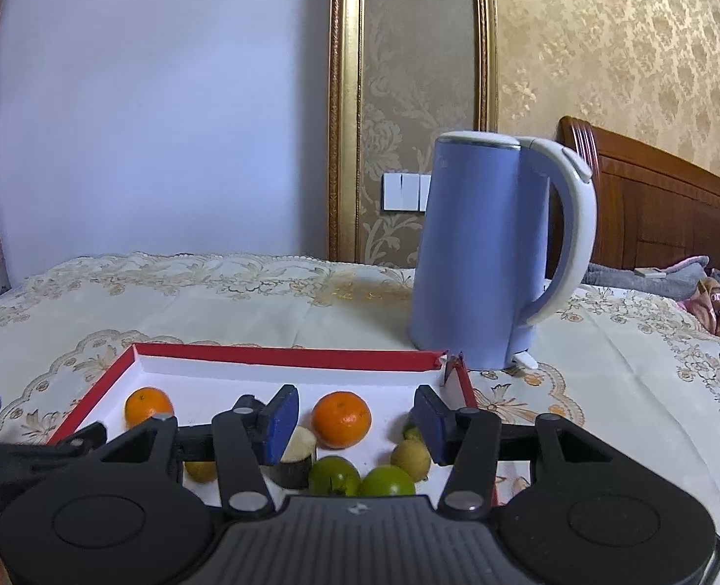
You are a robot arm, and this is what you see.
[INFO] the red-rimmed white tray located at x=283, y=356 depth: 33 centimeters
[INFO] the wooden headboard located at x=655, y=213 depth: 87 centimeters
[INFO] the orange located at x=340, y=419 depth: 25 centimeters
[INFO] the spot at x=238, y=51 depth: 77 centimeters
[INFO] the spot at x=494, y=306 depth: 34 centimeters
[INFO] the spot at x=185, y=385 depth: 32 centimeters
